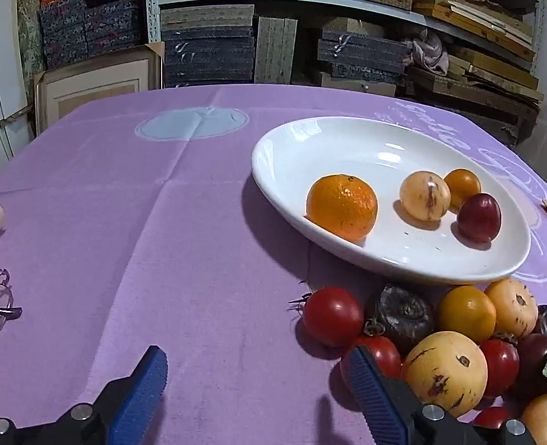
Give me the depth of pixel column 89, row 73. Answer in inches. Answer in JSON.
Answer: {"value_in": 41.7}
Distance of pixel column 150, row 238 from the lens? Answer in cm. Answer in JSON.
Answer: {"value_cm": 21.8}
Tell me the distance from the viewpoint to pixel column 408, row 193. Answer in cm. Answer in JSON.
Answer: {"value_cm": 23.7}
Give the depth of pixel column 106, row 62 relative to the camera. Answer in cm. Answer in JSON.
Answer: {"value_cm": 106.8}
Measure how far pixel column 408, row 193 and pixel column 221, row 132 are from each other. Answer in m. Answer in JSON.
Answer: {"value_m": 0.254}
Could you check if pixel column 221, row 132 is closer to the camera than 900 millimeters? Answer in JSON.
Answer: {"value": true}
